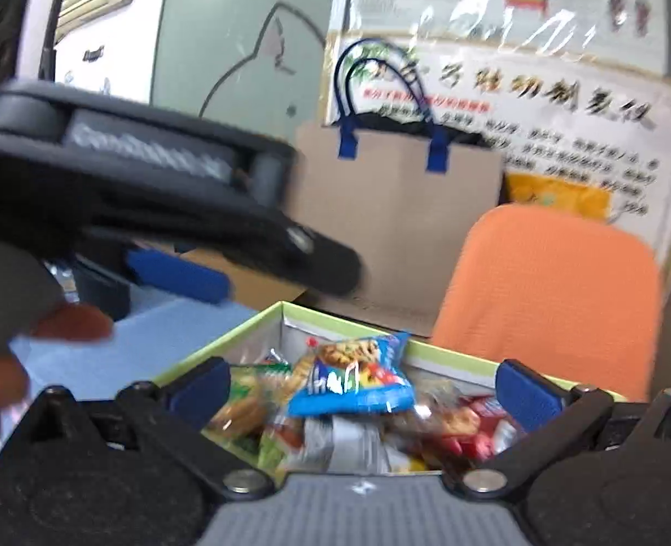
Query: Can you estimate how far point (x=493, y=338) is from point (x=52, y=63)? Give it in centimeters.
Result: 93.2 cm
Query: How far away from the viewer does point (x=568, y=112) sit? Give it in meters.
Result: 0.756 m
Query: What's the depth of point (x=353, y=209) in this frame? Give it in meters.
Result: 0.804 m
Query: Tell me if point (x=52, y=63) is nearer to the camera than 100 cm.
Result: yes
